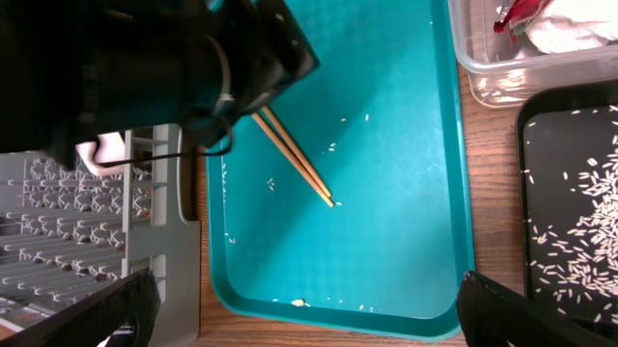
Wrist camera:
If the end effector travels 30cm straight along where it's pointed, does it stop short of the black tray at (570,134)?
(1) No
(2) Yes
1
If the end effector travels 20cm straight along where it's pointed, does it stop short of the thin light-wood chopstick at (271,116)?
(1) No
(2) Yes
2
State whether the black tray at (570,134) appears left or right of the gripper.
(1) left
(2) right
2
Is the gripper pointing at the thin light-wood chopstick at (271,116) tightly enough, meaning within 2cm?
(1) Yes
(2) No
2
